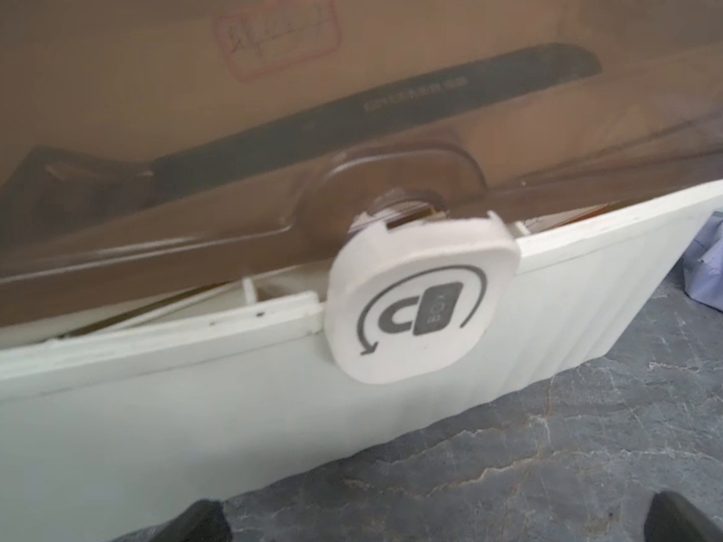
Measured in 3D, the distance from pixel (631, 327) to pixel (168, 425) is 27.2 cm.
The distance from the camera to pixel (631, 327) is 26.0 cm.
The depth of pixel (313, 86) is 8.2 cm.
